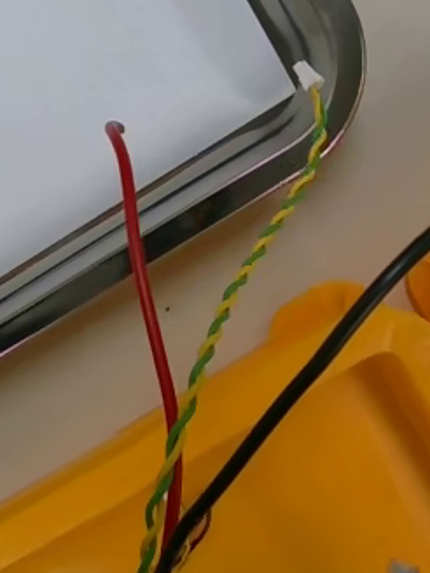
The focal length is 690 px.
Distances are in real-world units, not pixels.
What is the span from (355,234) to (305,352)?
0.252ft

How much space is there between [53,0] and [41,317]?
4.58 inches

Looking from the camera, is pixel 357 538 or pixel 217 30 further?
pixel 357 538

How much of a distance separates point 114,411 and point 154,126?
12.2 cm

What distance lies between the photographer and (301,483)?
30.7 centimetres

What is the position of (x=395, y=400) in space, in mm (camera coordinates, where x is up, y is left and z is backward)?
(-48, -75, -295)

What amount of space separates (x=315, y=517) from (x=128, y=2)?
0.753 ft

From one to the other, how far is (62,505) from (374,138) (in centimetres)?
18.0

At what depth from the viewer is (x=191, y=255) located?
283 millimetres

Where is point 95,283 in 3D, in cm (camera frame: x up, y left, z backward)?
(0.1, 4.4, -25.0)

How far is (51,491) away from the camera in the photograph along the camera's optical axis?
0.771 ft

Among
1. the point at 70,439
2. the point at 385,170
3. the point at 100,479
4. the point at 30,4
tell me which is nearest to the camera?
the point at 100,479

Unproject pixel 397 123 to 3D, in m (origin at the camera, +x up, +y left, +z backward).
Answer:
(0.062, -0.069, -0.273)

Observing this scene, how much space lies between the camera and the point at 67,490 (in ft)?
0.762

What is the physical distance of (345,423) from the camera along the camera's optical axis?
30.1cm

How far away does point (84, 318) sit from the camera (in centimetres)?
28.8

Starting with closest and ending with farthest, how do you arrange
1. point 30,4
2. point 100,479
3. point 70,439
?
point 100,479 < point 30,4 < point 70,439

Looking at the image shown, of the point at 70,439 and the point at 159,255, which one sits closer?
the point at 159,255

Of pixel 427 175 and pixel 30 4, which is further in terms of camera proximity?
pixel 427 175

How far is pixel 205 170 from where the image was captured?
0.862 ft

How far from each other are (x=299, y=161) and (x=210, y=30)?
0.061 m

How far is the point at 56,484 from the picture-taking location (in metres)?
0.237

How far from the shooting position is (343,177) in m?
0.278
